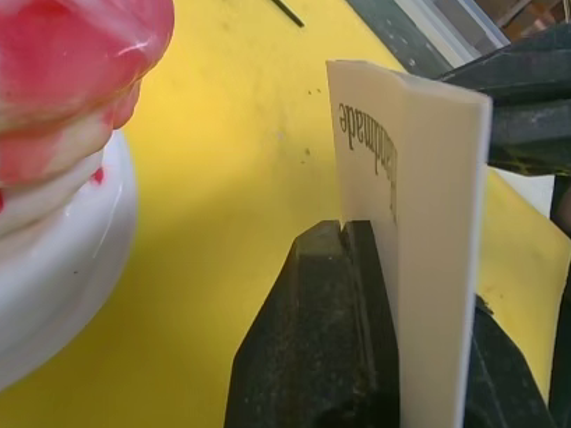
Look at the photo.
- What's the front-to-back distance from the spot at pixel (538, 124) to the spot at pixel (291, 91), relative to the camera (inches)? Just the number.
= 5.7
- How far back from the lens is the spot at pixel (324, 39) (inches)? Just the number.
= 12.2
- For this image, determine the depth of the spot at pixel (117, 215). Answer in inches. Just the number.
= 5.4
- How far is the spot at pixel (239, 13) from where the picture was taken (inches)? Just the number.
= 10.2
- Tell me the distance from the viewpoint to the spot at pixel (98, 197). Answer in inches. Just the number.
= 5.3
- Along the viewing direction, how far away is the spot at pixel (106, 361) (inches)? Just the number.
= 5.0
- How far are the spot at pixel (324, 39) and the spot at pixel (98, 197) from each other (inches)? Just the number.
= 8.3
- If you stretched a string from the spot at pixel (106, 361) straight to the spot at pixel (117, 215), how long would it be (inches)? Just the number.
= 1.3
